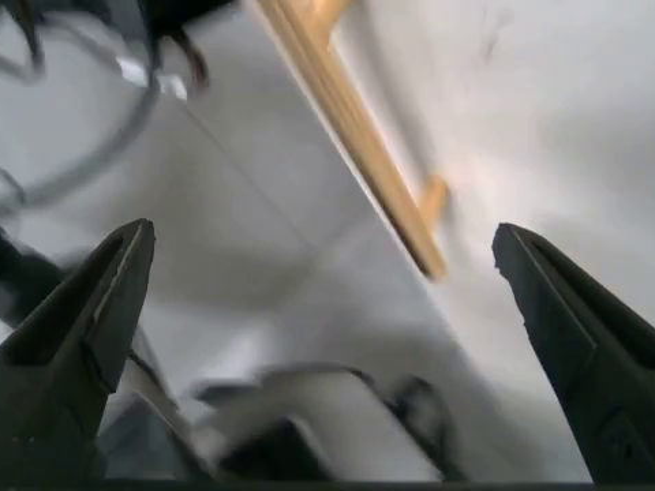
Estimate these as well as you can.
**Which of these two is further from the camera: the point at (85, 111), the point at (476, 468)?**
Probably the point at (476, 468).

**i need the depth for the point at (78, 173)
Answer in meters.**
Somewhere near 0.610 metres.

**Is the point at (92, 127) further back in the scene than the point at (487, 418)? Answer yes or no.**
No.

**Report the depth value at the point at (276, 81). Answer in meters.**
Close to 0.691 metres.

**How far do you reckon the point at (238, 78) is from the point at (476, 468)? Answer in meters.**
My estimate is 0.673 metres.

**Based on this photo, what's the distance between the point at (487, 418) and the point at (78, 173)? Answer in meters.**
roughly 0.702 metres

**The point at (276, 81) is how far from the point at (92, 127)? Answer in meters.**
Around 0.280 metres.

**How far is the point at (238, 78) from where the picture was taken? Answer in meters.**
Its depth is about 0.656 metres.

